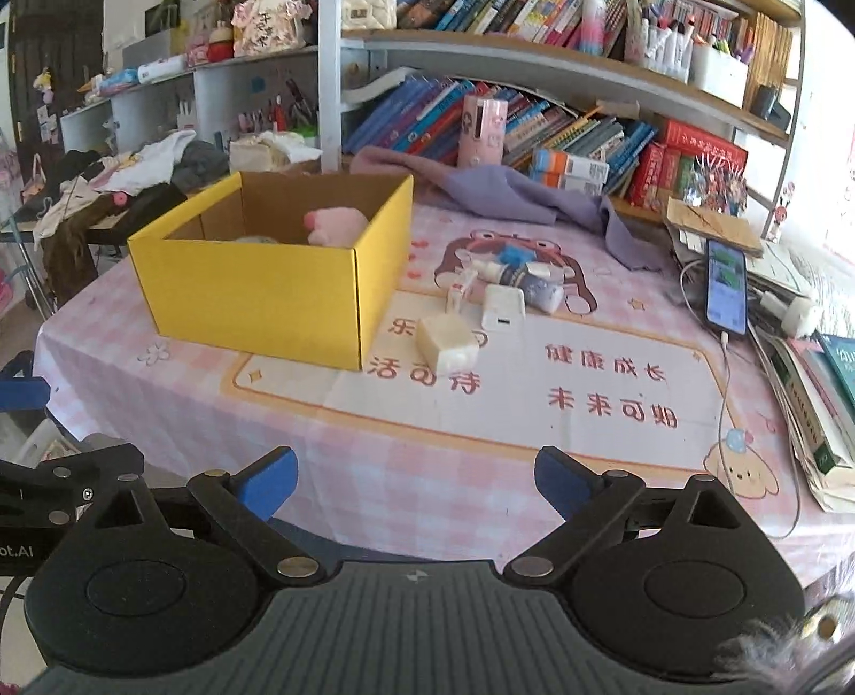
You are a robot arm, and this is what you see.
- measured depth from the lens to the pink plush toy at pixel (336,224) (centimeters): 42.8
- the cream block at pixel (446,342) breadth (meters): 0.055
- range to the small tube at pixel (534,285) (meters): 0.433
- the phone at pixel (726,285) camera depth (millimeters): 443
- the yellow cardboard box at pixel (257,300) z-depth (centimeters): 31.8
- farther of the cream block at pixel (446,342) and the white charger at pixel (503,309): white charger
